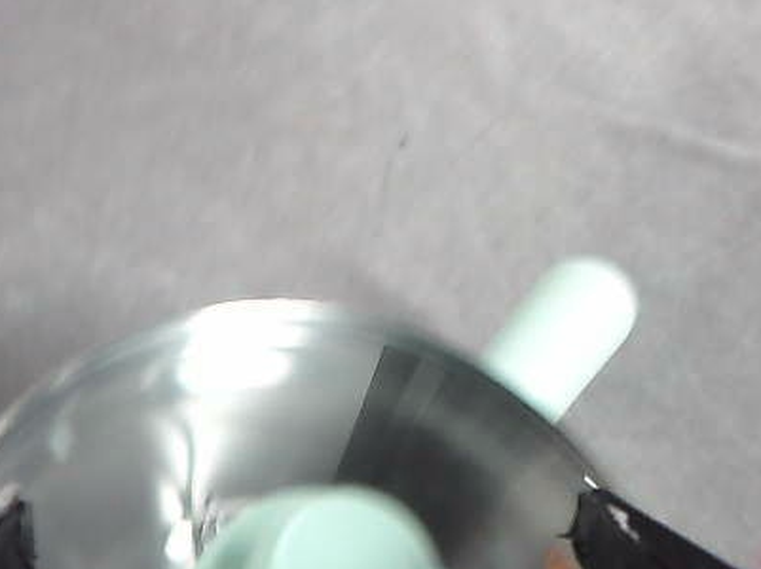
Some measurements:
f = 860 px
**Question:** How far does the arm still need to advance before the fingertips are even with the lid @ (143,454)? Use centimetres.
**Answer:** 6.6 centimeters along the approach axis.

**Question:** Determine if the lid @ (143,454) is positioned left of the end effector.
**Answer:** Yes.

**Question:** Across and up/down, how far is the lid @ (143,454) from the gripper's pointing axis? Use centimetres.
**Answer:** Move 3.8 centimeters to the left and 2.7 centimeters down.

